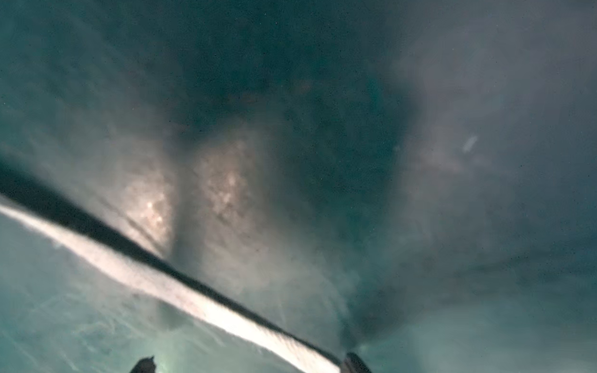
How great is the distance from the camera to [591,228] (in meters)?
0.08

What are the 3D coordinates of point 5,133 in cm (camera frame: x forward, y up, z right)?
(5.7, 1.0, -6.1)

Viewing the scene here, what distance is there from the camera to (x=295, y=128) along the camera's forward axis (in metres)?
0.06

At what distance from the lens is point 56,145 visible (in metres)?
0.06

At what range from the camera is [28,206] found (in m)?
0.07

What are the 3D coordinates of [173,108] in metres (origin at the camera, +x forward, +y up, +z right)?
(0.058, 0.014, -0.024)

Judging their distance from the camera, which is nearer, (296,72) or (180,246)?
(296,72)

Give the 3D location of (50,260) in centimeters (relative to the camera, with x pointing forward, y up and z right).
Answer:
(7.8, -1.9, -6.8)

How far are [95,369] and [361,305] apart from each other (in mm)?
101

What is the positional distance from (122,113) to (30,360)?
0.11 meters

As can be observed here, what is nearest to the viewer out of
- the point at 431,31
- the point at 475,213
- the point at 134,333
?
the point at 431,31

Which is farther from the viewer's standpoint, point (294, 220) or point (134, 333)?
point (134, 333)

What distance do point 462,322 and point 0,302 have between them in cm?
13.8

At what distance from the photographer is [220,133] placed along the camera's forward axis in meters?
0.06

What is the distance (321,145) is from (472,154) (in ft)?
0.09

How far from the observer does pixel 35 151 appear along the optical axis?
60 mm

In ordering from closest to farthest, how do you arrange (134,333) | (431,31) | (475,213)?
(431,31) → (475,213) → (134,333)

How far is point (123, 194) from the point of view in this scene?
0.222ft

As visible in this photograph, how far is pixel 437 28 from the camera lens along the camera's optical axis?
5.5 centimetres

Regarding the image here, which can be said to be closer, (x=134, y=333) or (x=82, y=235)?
(x=82, y=235)

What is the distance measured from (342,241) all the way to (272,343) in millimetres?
44

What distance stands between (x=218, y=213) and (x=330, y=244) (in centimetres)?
2.7

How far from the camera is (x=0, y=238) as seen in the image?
0.239 feet
